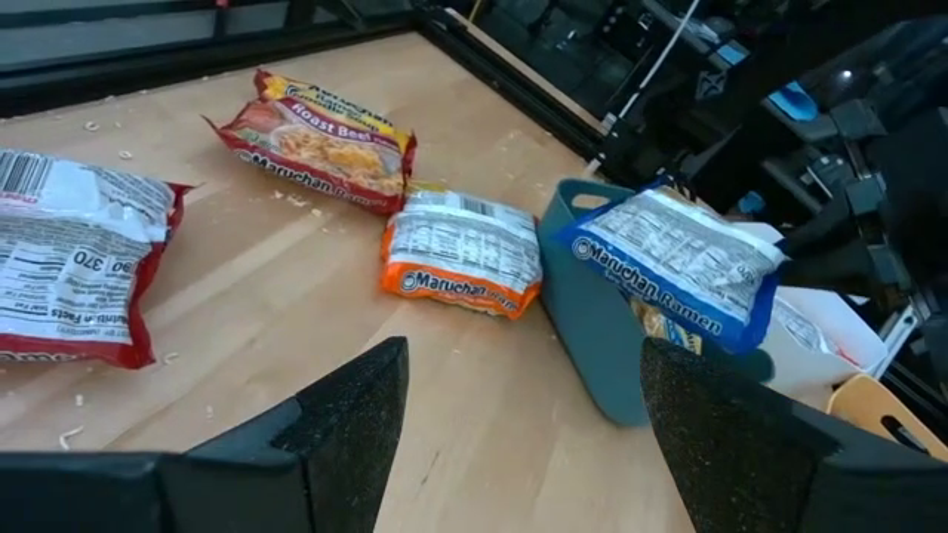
Input: I'm curious how long the red-and-yellow Maruchan Roast Beef packet at [344, 160] is.
Output: 12.8 centimeters
Input: Tell me the distance between the camera and the blue-and-white noodle packet at [683, 261].
Output: 30.8 centimeters
Input: Judging from the image, how far is the red-and-yellow Maruchan Roast Beef packet at [344, 160] from the blue-and-white noodle packet at [683, 261]?
Output: 24.6 centimeters
